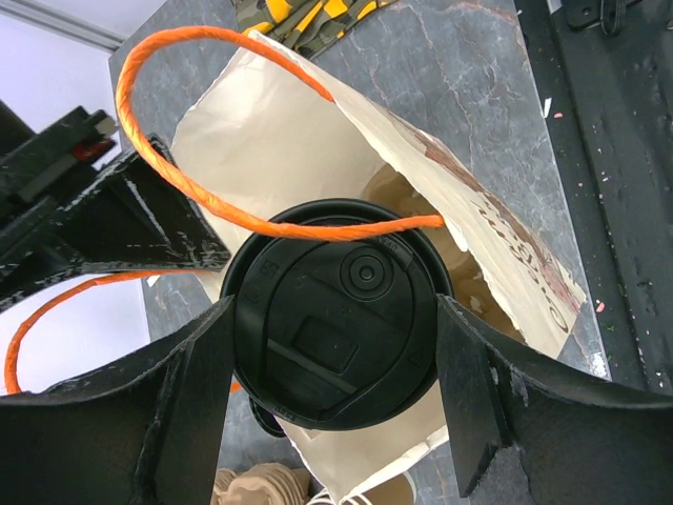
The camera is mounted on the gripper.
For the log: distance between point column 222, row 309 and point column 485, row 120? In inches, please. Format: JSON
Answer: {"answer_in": 14.2}
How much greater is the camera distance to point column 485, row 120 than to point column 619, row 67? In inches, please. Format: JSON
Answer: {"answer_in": 2.6}
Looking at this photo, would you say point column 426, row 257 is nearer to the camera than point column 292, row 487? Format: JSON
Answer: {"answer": true}
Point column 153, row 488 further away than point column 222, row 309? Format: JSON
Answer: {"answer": false}
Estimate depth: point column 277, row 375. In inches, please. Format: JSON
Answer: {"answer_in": 5.7}
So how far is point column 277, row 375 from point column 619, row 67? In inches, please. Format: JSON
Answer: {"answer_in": 14.8}
